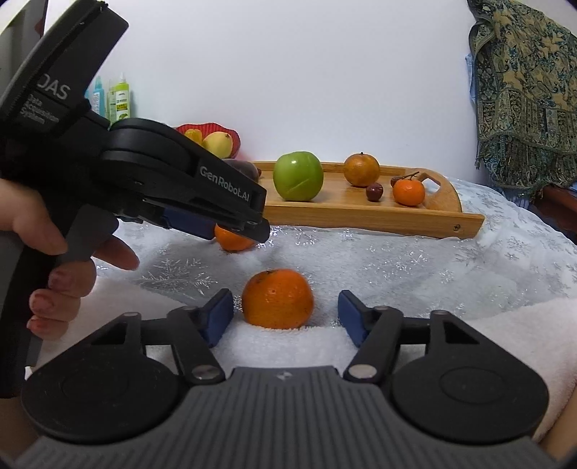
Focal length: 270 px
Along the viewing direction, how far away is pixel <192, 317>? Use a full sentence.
From where the picture was taken, pixel <192, 317> is about 94 mm away.
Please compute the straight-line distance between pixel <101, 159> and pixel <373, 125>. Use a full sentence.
distance from pixel <101, 159> to pixel <373, 125> is roughly 755 mm
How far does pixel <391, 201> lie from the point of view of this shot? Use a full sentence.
Pixel <391, 201> lies at roughly 315 mm from the camera.
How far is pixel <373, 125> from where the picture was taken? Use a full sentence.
From the viewpoint of this photo, pixel <373, 125> is 706 mm away.
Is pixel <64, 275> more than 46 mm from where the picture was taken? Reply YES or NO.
YES
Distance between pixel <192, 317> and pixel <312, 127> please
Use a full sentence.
Measured point to point, pixel <192, 317> and pixel <312, 127> are 736 mm apart.
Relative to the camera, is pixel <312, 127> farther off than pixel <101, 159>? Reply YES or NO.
YES
